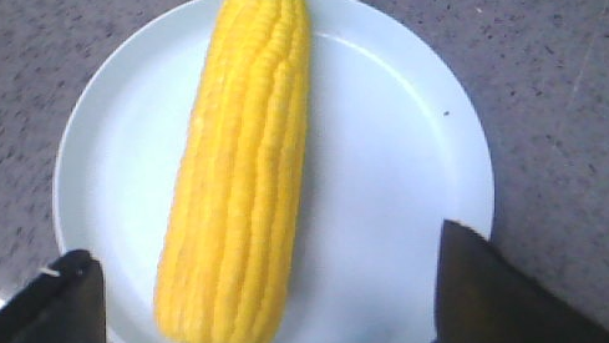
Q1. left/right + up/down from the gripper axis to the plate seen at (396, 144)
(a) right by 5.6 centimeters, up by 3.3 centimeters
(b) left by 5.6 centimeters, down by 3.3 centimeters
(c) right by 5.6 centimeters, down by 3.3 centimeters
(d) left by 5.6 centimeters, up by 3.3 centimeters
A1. (c) right by 5.6 centimeters, down by 3.3 centimeters

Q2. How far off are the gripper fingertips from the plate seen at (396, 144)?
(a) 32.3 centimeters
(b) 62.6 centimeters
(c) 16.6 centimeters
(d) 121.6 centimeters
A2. (c) 16.6 centimeters

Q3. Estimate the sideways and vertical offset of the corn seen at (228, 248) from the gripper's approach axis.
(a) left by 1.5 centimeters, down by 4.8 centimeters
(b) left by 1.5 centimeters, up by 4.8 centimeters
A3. (a) left by 1.5 centimeters, down by 4.8 centimeters

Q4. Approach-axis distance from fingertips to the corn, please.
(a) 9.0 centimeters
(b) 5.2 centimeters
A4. (a) 9.0 centimeters

